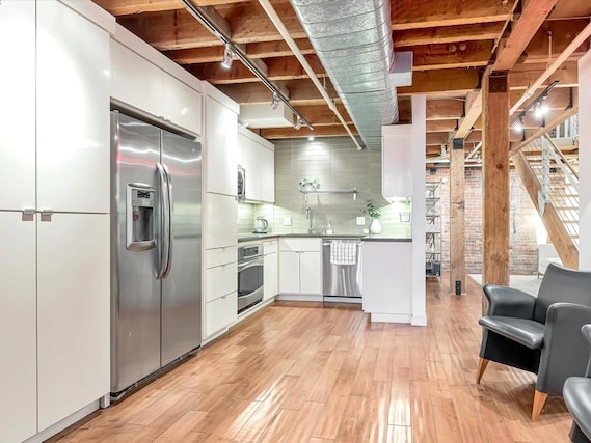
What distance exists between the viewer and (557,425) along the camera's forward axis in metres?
2.36

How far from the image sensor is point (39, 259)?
2155mm

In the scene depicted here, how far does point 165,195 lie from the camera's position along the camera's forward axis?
3.11 meters

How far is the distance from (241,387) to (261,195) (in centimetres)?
381

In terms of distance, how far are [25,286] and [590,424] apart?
2486 millimetres

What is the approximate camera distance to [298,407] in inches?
104

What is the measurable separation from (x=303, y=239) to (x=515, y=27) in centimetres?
388

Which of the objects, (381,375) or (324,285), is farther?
(324,285)

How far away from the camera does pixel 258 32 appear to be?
3230 millimetres

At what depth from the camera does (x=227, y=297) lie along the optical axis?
4.30 m

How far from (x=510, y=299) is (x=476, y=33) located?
2.06 metres

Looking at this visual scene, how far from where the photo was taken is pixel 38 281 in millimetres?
2149

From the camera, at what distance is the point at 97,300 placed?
2533 mm

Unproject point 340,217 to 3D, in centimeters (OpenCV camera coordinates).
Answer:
(74, -7, 688)

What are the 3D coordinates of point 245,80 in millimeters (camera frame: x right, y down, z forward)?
(-507, -1441, 4295)

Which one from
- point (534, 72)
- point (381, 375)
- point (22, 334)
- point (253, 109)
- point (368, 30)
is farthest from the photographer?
point (253, 109)

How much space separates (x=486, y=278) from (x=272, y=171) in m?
4.08

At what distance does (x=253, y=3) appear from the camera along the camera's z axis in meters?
3.18

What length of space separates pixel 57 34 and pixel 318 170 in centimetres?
497

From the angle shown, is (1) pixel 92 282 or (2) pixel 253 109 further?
(2) pixel 253 109

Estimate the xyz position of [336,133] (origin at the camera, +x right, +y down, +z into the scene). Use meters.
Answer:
(0.64, -1.38, 6.54)

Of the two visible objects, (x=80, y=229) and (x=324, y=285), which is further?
(x=324, y=285)

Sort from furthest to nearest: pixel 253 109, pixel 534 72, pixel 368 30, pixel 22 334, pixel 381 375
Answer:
pixel 253 109, pixel 534 72, pixel 381 375, pixel 368 30, pixel 22 334
